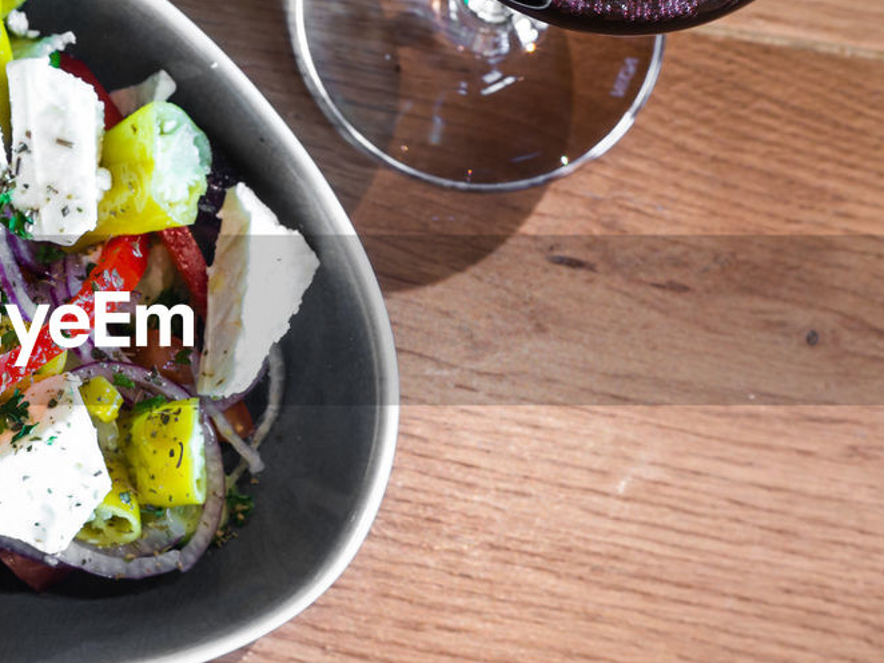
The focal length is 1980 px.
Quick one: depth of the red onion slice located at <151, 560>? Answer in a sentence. The estimated depth of the red onion slice located at <151, 560> from the camera is 40.5 centimeters.
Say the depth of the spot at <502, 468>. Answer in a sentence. The camera sees the spot at <502, 468> at a depth of 42.9 centimeters.
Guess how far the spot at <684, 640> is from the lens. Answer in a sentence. Measured from the camera, the spot at <684, 640> is 43.2 centimeters away.
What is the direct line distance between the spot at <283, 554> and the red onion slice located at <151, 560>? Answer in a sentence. The estimated distance from the red onion slice located at <151, 560> to the spot at <283, 554> is 2.8 centimeters.
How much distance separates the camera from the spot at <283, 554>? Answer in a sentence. Seen from the camera, the spot at <283, 554> lies at a depth of 39.7 centimeters.
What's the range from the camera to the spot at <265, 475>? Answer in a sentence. Looking through the camera, the spot at <265, 475> is about 41.0 centimeters away.
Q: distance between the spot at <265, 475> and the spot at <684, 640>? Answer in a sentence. The Euclidean distance from the spot at <265, 475> to the spot at <684, 640> measures 10.2 centimeters.
